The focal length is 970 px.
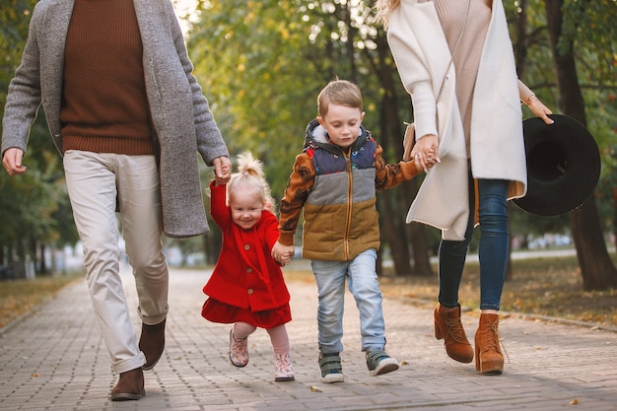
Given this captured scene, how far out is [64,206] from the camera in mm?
45719

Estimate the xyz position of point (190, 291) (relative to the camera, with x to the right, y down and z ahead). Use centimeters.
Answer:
(-270, 197, 2233)

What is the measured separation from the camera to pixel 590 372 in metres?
5.18

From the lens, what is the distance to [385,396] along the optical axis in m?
4.68

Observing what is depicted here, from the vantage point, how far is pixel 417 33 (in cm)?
546

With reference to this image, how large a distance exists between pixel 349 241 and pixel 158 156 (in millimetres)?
1154

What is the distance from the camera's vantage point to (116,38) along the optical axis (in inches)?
204

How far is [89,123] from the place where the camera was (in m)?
5.18

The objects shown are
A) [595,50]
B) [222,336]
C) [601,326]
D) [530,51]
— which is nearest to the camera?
[601,326]

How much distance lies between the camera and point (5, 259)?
5066 centimetres

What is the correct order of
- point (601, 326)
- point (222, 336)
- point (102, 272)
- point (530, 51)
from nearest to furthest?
point (102, 272), point (601, 326), point (222, 336), point (530, 51)

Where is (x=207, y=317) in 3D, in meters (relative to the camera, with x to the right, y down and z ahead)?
(-0.58, 0.65, 5.59)

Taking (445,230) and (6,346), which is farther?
(6,346)

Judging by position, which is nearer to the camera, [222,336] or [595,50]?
[222,336]

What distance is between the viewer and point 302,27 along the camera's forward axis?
851 inches

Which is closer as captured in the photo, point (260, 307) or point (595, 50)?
point (260, 307)

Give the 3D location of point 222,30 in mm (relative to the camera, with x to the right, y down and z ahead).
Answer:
(-1876, -3817, 21156)

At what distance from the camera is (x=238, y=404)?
15.5 feet

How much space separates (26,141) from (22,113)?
0.55 ft

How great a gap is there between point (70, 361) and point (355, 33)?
15220 millimetres

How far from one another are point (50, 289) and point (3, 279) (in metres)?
18.4

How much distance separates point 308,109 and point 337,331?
19771 millimetres

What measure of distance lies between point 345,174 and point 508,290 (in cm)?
1072
